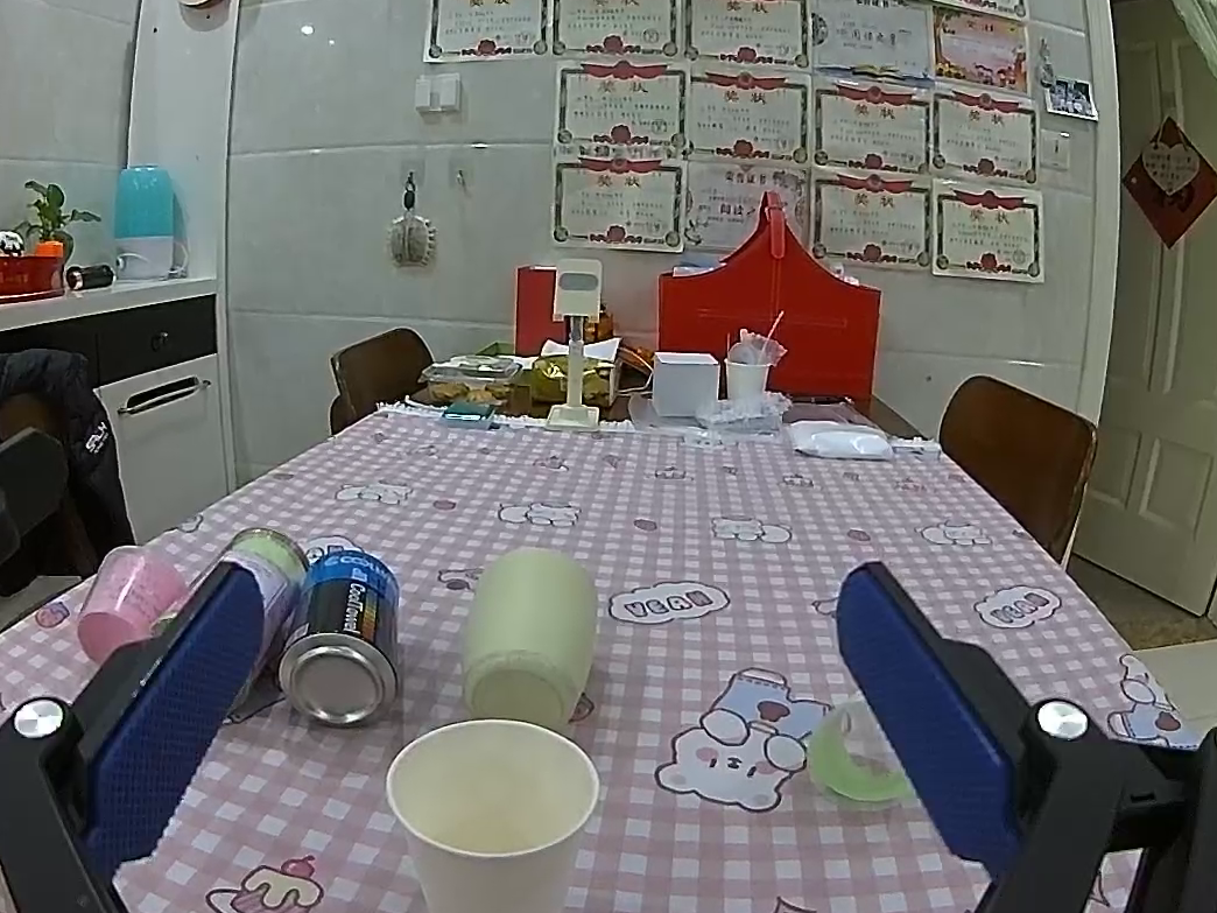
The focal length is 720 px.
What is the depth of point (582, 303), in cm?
101.1
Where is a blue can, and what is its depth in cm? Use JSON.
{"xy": [345, 638], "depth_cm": 35.1}
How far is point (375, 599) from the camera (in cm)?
40.6
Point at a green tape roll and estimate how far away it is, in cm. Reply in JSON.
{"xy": [843, 761], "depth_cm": 31.6}
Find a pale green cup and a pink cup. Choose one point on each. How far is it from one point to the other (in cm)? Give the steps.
Pale green cup: at (526, 632), depth ≈ 36.4 cm
Pink cup: at (129, 603), depth ≈ 37.4 cm
Offset in the image plane ≈ 24.6 cm
Depth offset = 37.4 − 36.4 = 1.0 cm
Distance = √(offset in the image plane² + depth offset²) = √(24.6² + 1.0²) = 24.6 cm
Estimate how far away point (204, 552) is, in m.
0.56
